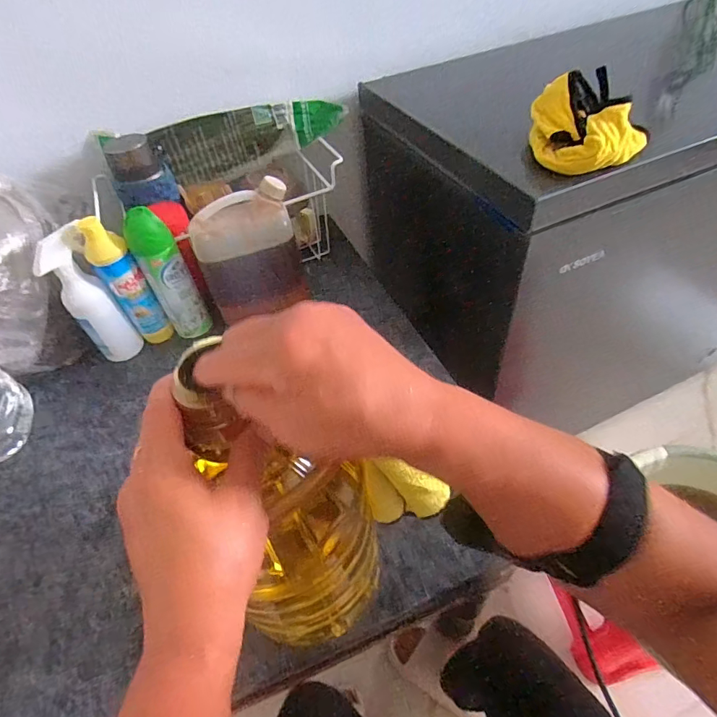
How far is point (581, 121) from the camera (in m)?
0.533
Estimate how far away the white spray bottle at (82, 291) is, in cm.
69.2
